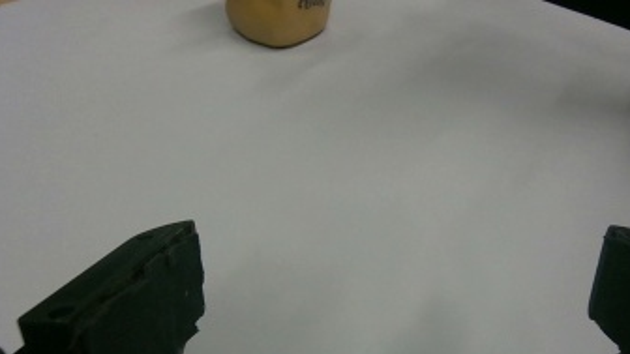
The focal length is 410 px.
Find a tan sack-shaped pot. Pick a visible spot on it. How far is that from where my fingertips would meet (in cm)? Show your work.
Where the fingertips would meet: pixel (395, 248), depth: about 11.2 cm
Tan sack-shaped pot: pixel (280, 23), depth: about 29.6 cm
Ahead = object depth - fingertip depth = 29.6 - 11.2 = 18.4 cm
Right of the fingertips: about -6.6 cm
Down from the fingertips: about -15.4 cm
Total distance = sqrt(ahead^2 + right^2 + down^2) = sqrt(18.4^2 + (-6.6)^2 + (-15.4)^2) = 24.9 cm
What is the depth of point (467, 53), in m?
0.349
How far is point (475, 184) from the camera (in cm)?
24.1
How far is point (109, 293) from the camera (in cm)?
6.4
